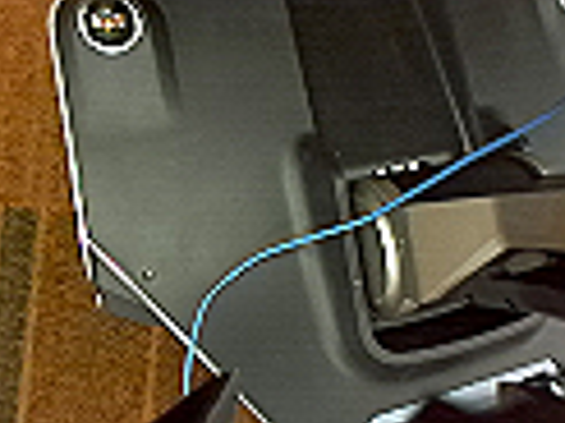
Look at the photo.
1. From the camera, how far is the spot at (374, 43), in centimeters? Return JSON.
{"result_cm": 48.2}
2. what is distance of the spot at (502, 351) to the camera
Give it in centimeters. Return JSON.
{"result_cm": 43.5}
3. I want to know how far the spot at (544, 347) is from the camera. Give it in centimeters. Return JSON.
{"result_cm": 44.5}
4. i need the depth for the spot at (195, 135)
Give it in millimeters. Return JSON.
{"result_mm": 397}
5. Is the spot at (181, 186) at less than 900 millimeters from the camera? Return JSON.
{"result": true}
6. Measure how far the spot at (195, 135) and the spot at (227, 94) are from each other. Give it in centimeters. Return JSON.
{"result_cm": 5.2}
